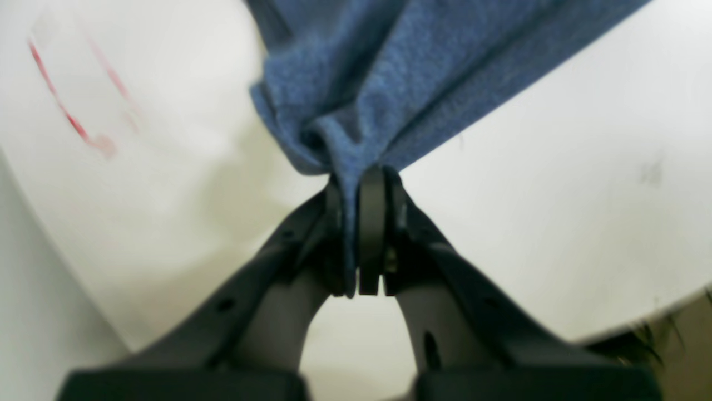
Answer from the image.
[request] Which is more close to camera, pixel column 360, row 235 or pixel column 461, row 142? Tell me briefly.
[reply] Pixel column 360, row 235, I think.
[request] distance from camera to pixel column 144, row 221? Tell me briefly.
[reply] Depth: 31.7 centimeters.
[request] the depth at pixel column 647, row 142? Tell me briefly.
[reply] Looks like 17.3 centimeters.
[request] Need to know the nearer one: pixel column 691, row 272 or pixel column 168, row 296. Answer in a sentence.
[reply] I'd say pixel column 691, row 272.
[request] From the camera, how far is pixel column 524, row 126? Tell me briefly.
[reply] Roughly 19.1 centimeters.
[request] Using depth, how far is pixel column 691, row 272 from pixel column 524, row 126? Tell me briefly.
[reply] Approximately 13.5 centimeters.
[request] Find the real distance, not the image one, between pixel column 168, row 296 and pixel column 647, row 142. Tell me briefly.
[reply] About 43.7 centimeters, straight-line.
